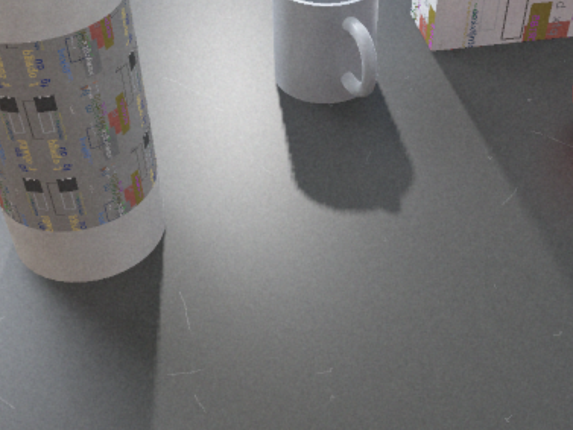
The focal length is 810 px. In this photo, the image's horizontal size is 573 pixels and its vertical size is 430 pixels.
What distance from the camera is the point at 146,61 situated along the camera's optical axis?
0.620 meters

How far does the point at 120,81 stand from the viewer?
0.396 meters

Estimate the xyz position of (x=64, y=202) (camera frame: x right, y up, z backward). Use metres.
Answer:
(-0.112, 0.006, -0.420)

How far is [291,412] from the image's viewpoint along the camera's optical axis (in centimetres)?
39.8

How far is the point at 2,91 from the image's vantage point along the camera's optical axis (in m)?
0.373

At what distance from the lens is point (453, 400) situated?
1.313ft

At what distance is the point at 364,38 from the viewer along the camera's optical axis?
0.517 m

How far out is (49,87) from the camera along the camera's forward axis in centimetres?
37.2

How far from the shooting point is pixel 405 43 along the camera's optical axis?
2.077ft

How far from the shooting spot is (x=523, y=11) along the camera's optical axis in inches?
24.08
